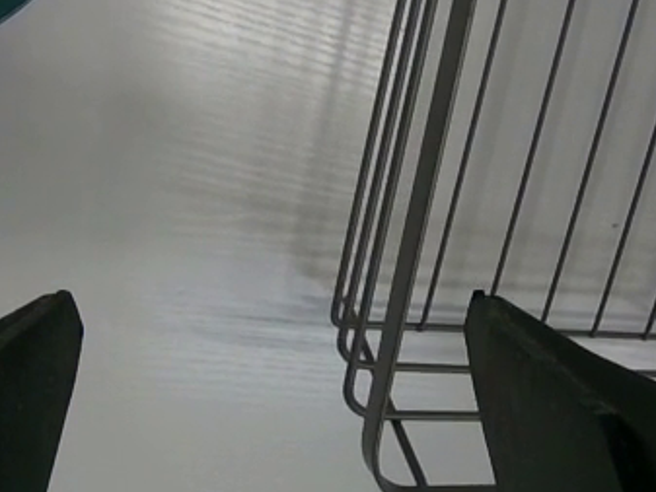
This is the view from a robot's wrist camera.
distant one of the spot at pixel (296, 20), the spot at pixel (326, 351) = the spot at pixel (326, 351)
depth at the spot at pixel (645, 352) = 400 mm
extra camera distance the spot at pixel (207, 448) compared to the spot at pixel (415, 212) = 129 mm
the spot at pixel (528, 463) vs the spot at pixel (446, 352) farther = the spot at pixel (446, 352)
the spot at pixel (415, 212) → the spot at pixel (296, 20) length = 110 mm
